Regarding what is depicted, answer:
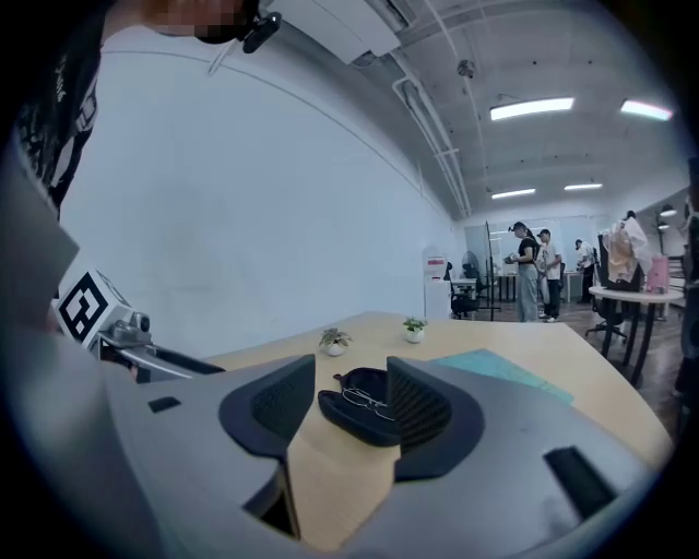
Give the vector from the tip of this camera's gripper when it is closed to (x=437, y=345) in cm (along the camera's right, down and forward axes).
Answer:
(28.9, 17.2, 36.4)

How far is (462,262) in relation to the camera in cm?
419.7

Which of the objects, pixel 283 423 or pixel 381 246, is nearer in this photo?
pixel 283 423

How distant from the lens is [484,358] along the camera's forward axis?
0.954ft

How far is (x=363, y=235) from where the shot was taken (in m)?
1.139

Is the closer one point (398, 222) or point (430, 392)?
point (430, 392)

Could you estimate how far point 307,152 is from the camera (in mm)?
809

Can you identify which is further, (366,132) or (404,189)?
(404,189)

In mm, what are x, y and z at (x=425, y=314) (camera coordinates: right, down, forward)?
(1034, 536, 2104)

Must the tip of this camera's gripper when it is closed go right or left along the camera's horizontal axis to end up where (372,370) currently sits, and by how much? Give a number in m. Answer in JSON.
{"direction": "right", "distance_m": 0.054}

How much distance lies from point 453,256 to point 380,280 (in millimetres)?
3709

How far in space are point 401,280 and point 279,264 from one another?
118.6 cm

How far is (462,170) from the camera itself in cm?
342.3

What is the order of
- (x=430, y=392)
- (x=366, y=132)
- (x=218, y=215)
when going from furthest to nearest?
(x=366, y=132)
(x=218, y=215)
(x=430, y=392)

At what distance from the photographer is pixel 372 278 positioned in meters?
1.193

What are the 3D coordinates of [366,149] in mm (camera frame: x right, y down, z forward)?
(151, -1153, 1274)

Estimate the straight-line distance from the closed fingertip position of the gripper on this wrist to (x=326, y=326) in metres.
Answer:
0.696

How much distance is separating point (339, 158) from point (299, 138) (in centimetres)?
31.8

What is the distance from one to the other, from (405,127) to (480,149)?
6.810 feet

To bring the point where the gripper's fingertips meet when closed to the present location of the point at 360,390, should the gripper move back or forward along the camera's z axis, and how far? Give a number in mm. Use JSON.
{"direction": "forward", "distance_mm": 181}

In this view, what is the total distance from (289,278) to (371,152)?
1423 millimetres

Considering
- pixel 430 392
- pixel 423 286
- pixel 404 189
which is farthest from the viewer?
pixel 423 286

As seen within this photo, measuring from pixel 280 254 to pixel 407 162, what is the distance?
8.051ft

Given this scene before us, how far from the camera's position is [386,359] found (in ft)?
1.400

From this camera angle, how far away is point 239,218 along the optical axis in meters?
0.562

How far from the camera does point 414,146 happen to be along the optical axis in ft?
7.851

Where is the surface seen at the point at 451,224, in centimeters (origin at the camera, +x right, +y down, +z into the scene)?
(292.9, -148.4, 418.7)
